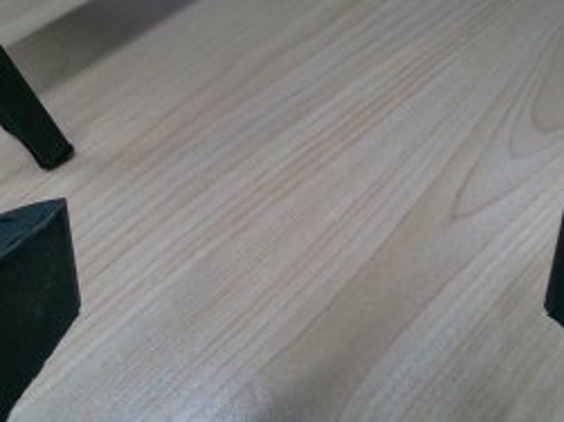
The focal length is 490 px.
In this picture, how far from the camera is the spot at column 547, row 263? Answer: Around 13.5 cm.
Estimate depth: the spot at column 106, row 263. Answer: Around 16.4 cm.
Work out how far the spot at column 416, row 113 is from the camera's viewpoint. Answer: Around 18.4 cm.
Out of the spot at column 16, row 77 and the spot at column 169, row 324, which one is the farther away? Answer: The spot at column 16, row 77.
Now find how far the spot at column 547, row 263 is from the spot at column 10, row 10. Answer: Around 38.5 cm.
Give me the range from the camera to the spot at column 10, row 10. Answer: Around 34.8 cm.
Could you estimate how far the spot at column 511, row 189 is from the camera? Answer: Around 15.3 cm.
